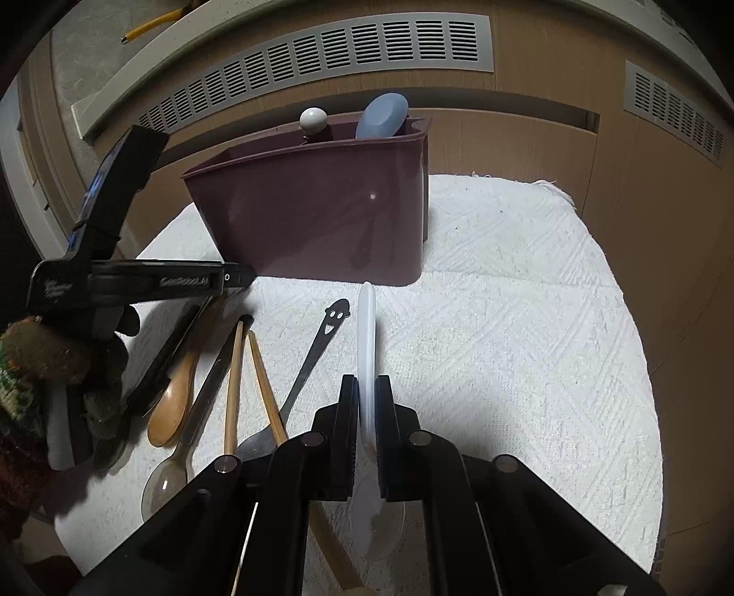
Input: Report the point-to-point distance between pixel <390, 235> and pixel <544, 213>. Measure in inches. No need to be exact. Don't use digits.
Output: Eight inches
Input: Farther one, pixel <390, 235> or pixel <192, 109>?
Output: Pixel <192, 109>
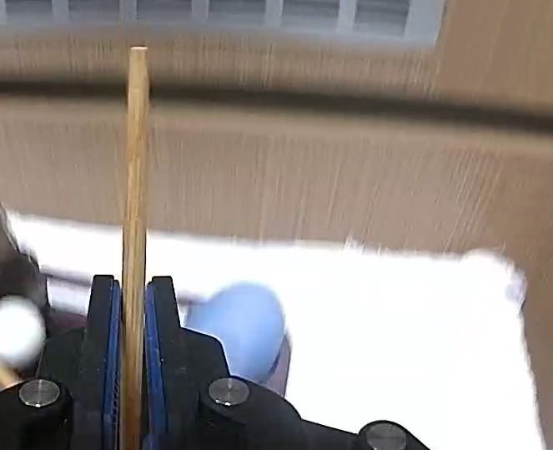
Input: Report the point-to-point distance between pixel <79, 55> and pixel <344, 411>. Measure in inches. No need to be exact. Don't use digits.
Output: Ten inches
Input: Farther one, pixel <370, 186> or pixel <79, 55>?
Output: Pixel <370, 186>
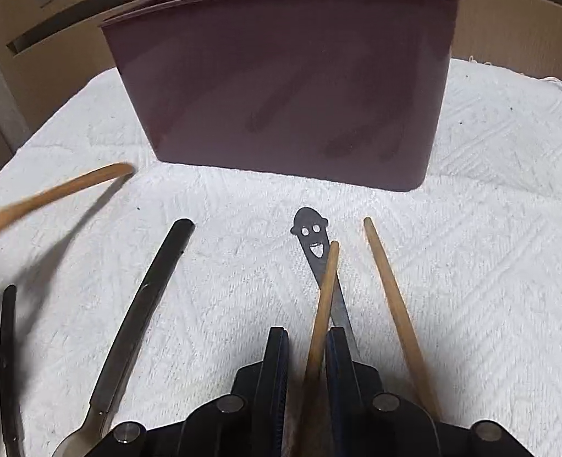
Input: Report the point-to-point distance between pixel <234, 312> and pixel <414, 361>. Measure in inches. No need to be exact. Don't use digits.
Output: Three inches
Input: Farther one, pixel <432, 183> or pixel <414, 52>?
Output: Pixel <432, 183>
